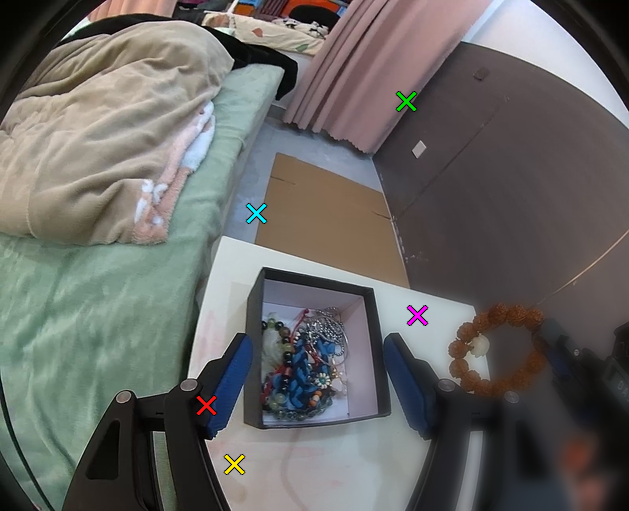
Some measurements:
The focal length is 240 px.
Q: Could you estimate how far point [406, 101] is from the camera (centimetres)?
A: 115.2 centimetres
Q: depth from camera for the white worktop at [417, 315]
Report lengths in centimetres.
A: 31.4 centimetres
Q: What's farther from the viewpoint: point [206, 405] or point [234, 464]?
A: Point [234, 464]
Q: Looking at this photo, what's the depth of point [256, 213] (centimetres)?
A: 88.4 centimetres
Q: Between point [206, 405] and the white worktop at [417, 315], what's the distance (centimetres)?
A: 30.7 centimetres
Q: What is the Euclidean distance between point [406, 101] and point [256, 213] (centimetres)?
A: 118.3 centimetres
